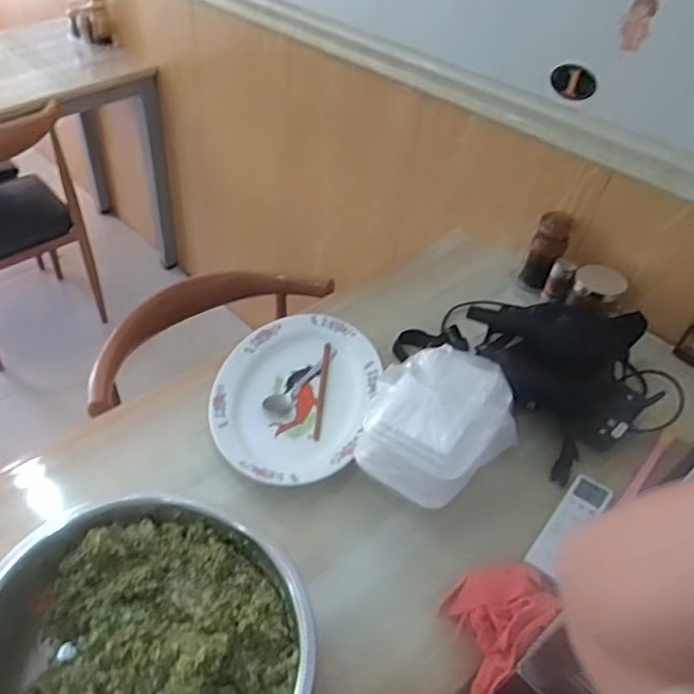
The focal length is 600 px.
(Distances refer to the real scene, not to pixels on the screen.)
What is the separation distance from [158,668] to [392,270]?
1.32m

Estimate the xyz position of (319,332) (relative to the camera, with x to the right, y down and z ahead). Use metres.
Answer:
(-0.053, -0.019, 1.055)

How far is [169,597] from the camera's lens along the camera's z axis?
0.61 metres

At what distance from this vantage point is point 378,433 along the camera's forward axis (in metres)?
0.82

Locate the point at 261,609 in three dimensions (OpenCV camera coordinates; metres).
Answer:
(-0.089, 0.272, 0.592)

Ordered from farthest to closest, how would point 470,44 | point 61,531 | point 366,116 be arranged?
point 366,116
point 470,44
point 61,531

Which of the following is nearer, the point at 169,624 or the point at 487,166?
the point at 169,624

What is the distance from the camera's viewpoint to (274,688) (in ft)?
1.86

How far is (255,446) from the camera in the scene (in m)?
0.93

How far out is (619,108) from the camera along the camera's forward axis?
48.71 inches

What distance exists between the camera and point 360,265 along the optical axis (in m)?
1.79

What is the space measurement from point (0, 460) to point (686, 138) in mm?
1933

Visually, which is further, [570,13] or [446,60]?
[446,60]

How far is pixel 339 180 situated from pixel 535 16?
26.28 inches

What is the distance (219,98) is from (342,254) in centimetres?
60.9

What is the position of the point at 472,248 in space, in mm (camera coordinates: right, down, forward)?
(275, -212, 1464)

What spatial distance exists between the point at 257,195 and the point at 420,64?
0.75 metres

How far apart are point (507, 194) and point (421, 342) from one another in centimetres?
40.6

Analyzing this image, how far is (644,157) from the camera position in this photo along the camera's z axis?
4.172ft

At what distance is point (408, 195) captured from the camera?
155.6 centimetres

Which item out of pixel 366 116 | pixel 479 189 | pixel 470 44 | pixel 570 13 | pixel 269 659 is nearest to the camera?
pixel 269 659

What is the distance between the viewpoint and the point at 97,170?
2.65 meters

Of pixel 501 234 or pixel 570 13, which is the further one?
pixel 501 234
